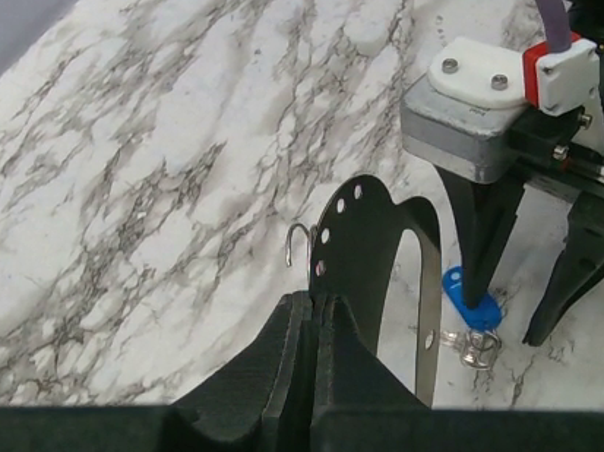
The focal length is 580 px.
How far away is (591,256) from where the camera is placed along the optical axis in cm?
24.2

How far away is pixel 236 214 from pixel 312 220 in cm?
6.4

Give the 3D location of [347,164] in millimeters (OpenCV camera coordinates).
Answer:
(35, -47, 438)

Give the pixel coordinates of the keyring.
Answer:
[480,350]

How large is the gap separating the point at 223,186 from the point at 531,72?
32.3 centimetres

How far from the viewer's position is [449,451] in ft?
0.10

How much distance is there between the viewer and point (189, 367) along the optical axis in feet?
1.30

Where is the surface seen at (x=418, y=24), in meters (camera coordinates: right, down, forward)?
(0.101, -0.173, 0.487)

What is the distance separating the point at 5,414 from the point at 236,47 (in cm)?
54.8

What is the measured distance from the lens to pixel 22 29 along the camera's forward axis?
2.209 ft

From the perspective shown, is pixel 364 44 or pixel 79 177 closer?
pixel 364 44

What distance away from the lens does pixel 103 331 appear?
1.428 ft

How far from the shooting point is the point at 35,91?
0.62m

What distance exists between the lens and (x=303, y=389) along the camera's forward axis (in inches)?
3.51

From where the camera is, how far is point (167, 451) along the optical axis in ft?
0.12

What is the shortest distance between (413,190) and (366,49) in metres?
0.16

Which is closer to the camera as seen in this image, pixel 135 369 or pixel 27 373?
pixel 135 369

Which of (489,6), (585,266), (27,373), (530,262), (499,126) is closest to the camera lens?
(499,126)
